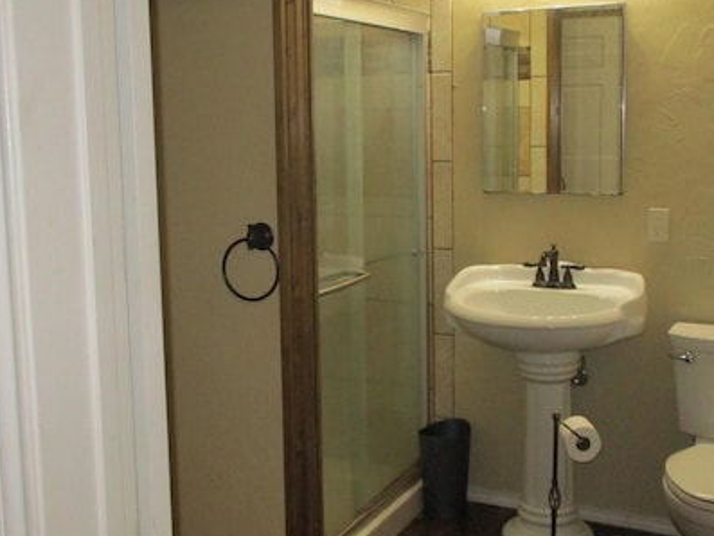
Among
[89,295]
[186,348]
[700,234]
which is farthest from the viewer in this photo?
[700,234]

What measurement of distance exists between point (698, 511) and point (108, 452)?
1882 millimetres

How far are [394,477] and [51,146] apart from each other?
2.52m

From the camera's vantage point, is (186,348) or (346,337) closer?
(186,348)

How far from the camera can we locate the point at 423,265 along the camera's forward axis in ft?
11.1

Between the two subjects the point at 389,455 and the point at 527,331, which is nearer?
the point at 527,331

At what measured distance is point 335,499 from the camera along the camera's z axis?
9.55 ft

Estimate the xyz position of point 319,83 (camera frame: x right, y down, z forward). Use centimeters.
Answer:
(-11, -56, 275)

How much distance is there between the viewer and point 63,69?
994mm

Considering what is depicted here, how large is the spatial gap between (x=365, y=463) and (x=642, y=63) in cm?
162

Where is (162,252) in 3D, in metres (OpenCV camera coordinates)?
(-0.49, -0.04, 2.32)

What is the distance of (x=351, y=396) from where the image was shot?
9.99 ft

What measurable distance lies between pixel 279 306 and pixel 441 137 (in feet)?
4.42

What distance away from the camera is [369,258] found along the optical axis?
3.13m

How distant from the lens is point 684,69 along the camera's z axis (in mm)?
2930

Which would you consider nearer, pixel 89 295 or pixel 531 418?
pixel 89 295

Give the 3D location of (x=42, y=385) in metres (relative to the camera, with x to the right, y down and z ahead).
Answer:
(-0.34, 0.13, 1.00)

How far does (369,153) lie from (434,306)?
0.69 meters

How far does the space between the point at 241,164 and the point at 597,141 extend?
4.61 ft

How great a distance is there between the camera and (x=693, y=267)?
118 inches

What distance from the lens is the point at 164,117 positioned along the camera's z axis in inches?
90.4

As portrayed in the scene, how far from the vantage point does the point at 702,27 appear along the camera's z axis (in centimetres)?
288

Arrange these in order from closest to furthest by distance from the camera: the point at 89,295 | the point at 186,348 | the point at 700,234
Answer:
the point at 89,295, the point at 186,348, the point at 700,234
